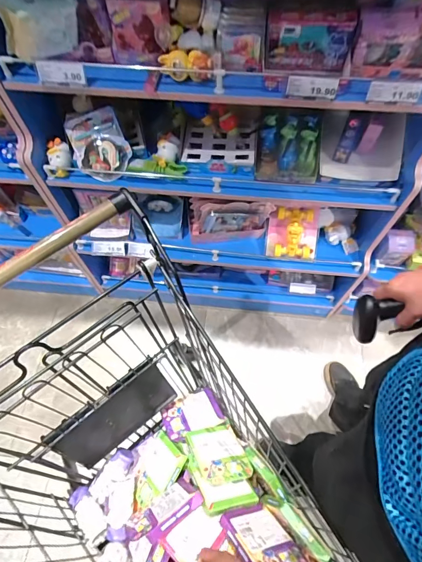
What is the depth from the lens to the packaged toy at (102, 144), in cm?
83.1
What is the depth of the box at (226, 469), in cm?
64.0
